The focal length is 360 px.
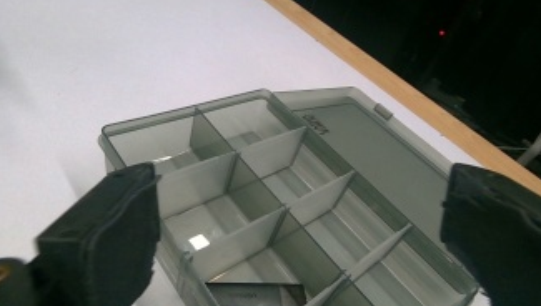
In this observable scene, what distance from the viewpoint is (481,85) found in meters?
1.57

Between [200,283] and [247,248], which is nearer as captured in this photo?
[200,283]

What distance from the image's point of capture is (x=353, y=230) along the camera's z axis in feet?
0.84

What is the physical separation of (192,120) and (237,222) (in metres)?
0.07

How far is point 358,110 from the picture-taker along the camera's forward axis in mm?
366

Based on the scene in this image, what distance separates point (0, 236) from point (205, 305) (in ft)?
0.40

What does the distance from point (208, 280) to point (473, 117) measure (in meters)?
1.75

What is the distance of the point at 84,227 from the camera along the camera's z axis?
0.06 metres

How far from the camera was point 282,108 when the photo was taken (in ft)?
0.90

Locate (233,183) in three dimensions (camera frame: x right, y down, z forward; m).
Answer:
(-0.024, 0.020, 0.236)

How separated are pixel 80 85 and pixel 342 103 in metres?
0.24

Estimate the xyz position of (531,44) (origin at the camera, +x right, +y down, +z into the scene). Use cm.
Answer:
(101.3, -42.3, 140.1)

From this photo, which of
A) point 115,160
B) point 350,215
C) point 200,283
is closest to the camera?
point 200,283

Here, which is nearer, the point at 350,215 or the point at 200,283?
the point at 200,283

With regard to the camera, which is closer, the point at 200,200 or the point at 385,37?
the point at 200,200

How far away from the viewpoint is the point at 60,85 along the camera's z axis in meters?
0.29

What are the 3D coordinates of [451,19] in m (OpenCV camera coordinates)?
(0.717, -0.530, 1.432)

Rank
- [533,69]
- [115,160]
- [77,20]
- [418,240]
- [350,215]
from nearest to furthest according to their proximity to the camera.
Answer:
[115,160] < [418,240] < [350,215] < [77,20] < [533,69]

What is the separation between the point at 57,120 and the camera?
260mm

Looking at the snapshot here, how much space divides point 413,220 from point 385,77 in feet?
0.86

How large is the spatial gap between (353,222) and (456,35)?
4.638 feet

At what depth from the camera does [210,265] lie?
18.8 centimetres

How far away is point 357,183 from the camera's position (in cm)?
24.4
